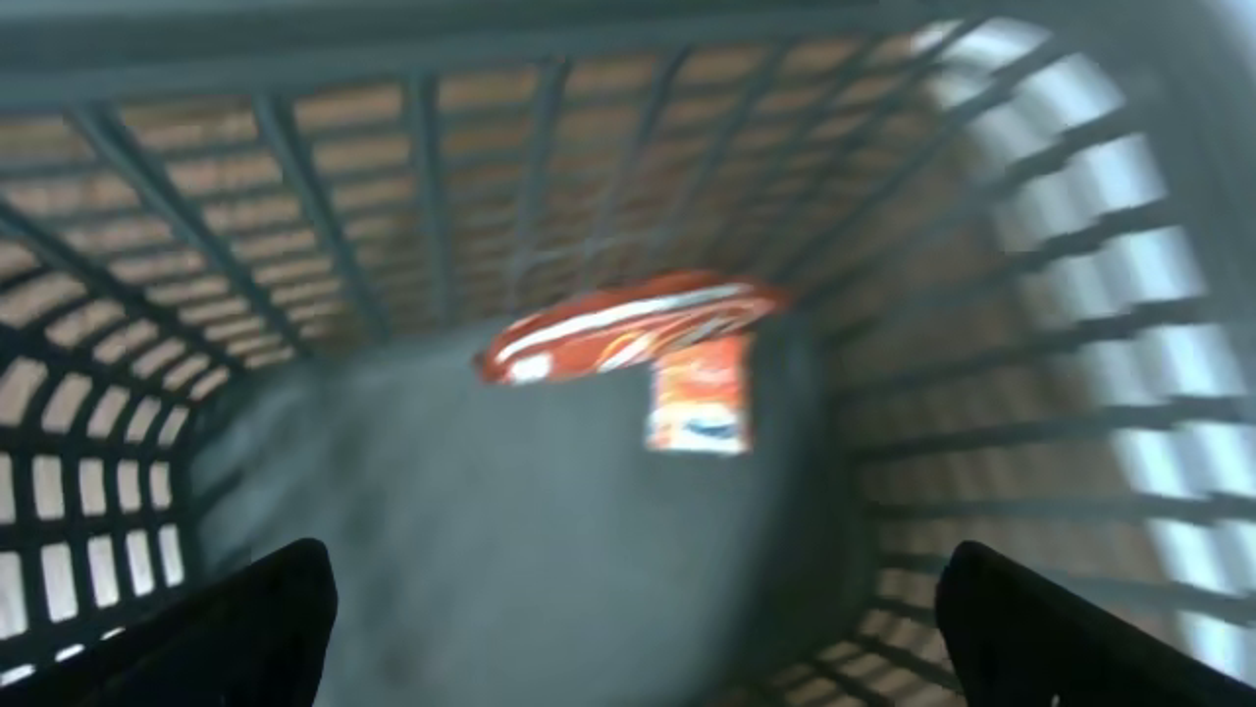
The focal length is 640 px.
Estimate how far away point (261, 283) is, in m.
0.238
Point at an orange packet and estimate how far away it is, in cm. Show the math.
Location: (699, 415)
Edges: (698, 344), (698, 450)
Span in pixels = 450 - 344 = 106 px
True span: about 5.9 cm
Depth = focal length * true span / span in pixels = 640 * 5.9 / 106 = 35.6 cm
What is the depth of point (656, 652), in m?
0.349
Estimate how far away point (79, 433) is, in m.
0.237
